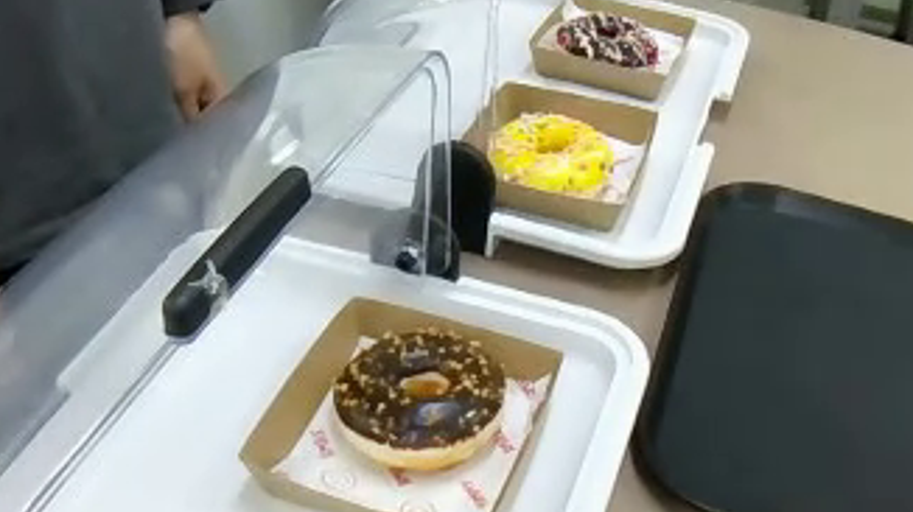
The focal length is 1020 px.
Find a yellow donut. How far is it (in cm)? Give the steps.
Location: (550, 152)
Opposite edges: (491, 147), (611, 158)
Span in the image = √((611 - 491)² + (158 - 147)²) = 121 px
True span ≈ 8.9 cm
Depth = focal length × true span / span in the image = 1020 × 8.9 / 121 = 75.0 cm
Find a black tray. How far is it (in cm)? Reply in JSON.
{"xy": [849, 401], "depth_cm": 58.9}
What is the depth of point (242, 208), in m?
0.392
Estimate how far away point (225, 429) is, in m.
0.554
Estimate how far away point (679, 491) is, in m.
0.524
